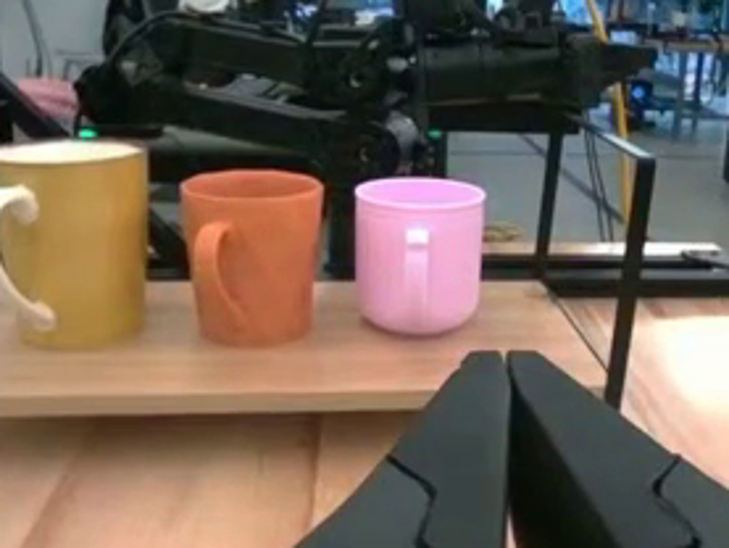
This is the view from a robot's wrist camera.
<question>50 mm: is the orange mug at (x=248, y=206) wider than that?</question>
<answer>Yes</answer>
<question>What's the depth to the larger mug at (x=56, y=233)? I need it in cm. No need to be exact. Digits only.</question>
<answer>49</answer>
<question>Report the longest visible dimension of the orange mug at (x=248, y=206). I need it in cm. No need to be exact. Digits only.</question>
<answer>11</answer>
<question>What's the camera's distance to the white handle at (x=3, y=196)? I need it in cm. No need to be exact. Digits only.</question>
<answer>47</answer>
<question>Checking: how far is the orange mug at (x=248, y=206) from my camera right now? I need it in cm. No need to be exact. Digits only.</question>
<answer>50</answer>
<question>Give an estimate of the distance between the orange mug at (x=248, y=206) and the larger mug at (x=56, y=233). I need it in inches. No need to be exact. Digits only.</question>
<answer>4</answer>
